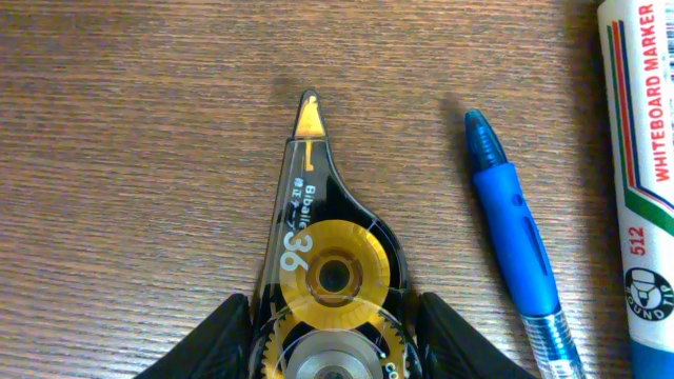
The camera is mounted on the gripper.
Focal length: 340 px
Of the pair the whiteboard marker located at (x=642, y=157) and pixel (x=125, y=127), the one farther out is pixel (x=125, y=127).
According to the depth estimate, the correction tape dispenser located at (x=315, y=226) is 8.5 cm from the camera.
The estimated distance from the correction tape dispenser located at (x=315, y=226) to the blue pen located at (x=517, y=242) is 5.3 cm.
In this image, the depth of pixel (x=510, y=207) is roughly 9.0 cm.
